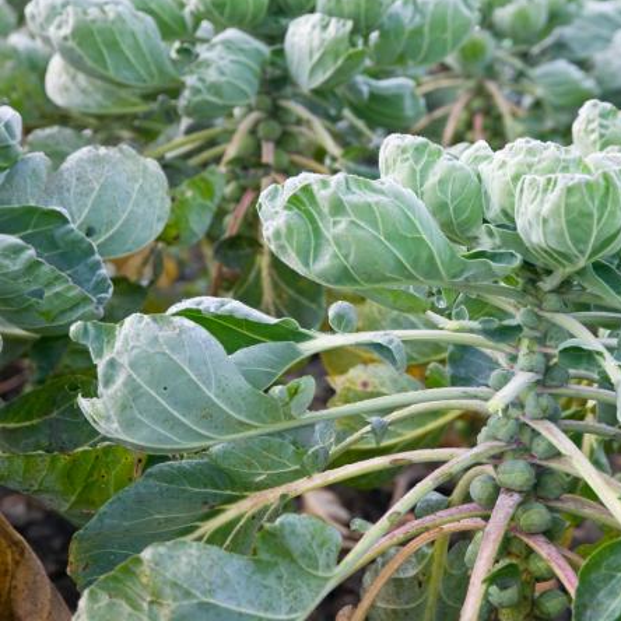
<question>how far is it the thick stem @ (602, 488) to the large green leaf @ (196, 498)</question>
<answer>around 34cm</answer>
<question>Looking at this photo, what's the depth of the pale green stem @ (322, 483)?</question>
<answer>around 143cm</answer>
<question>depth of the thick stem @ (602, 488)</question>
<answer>around 131cm</answer>
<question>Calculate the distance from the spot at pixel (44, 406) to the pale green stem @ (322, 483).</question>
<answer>around 34cm</answer>
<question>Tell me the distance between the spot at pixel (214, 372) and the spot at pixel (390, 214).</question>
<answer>around 18cm</answer>
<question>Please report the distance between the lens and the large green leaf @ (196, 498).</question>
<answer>around 143cm</answer>
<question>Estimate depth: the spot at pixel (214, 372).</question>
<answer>around 131cm</answer>
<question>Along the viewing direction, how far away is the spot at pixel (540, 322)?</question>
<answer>around 141cm</answer>
